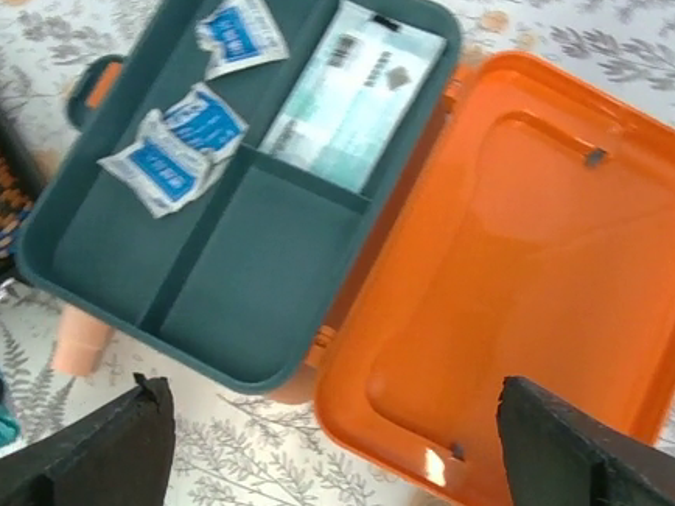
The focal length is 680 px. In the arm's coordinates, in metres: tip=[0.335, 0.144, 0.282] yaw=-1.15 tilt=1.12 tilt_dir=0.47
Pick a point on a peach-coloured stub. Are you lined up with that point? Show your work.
Peach-coloured stub: pixel (78, 344)
Spot straight below the gripper: (380, 436)
Offset right in the picture ≈ -0.195 m
Offset up in the picture ≈ 0.063 m
Picture right, in the arm's axes = (cos(yaw), sin(yaw)) = (cos(-1.15), sin(-1.15)) = (0.408, -0.913)
Picture up, in the arm's axes = (-sin(yaw), cos(yaw)) = (0.913, 0.408)
Move = offset right · picture right + offset up · picture up = -0.195 · (0.408, -0.913) + 0.063 · (0.913, 0.408) = (-0.022, 0.204) m
Goal = tip + move = (0.335, 0.144) + (-0.022, 0.204) = (0.313, 0.348) m
Distance to move = √((-0.022)² + 0.204²) = 0.205 m
Lined up (within 0.02 m)? 0.205 ≥ 0.02, so no
